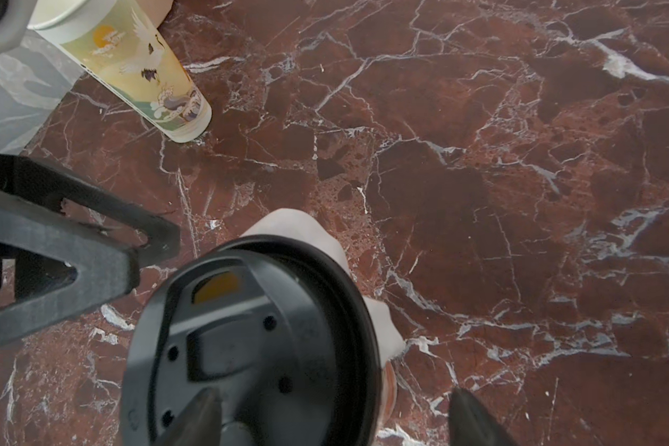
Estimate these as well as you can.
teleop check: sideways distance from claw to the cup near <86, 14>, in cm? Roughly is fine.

left by 20 centimeters

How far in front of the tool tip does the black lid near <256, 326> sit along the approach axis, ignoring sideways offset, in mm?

about 15 millimeters

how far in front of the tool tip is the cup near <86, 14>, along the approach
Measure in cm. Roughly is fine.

about 25 centimeters

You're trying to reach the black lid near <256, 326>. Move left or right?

left

